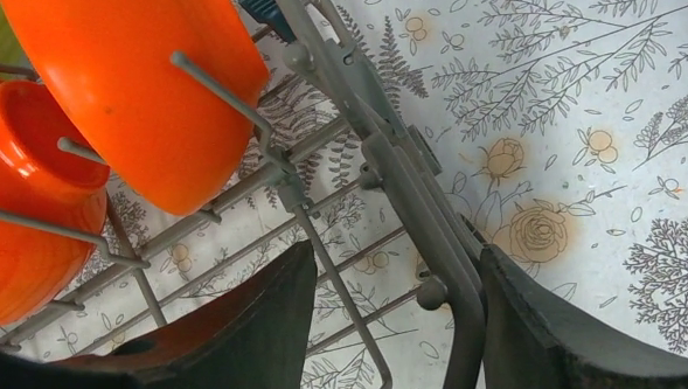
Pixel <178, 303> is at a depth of 11 inches.
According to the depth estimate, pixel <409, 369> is 10 inches from the camera.
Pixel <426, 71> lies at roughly 10 inches from the camera.
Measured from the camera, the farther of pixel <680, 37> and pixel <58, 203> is pixel <680, 37>.
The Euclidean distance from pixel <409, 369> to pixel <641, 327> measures 4 inches.
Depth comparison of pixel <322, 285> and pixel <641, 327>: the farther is pixel <641, 327>.
